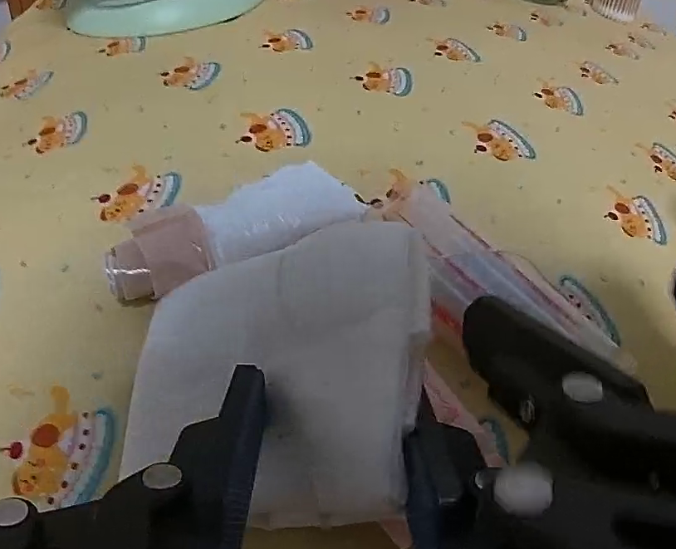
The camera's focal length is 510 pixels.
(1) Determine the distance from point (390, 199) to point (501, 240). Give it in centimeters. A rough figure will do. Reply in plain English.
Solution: Straight-line distance, point (390, 199) to point (501, 240): 5 cm.
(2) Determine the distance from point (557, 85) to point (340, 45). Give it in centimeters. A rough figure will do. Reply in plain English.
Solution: Straight-line distance, point (557, 85) to point (340, 45): 15 cm.
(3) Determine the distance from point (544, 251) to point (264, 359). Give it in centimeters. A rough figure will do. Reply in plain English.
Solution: Straight-line distance, point (544, 251) to point (264, 359): 14 cm.
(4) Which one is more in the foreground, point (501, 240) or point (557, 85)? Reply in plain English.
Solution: Out of point (501, 240) and point (557, 85), closest to the camera is point (501, 240).
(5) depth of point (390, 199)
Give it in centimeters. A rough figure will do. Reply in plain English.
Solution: Point (390, 199) is at a depth of 22 cm.
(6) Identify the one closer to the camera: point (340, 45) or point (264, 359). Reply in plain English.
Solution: Between point (264, 359) and point (340, 45), the nearer to the camera turns out to be point (264, 359).
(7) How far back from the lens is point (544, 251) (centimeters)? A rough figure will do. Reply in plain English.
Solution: The estimated depth of point (544, 251) from the camera is 20 cm.
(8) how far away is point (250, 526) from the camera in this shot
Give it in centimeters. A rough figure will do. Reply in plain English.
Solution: Point (250, 526) lies at roughly 12 cm from the camera.
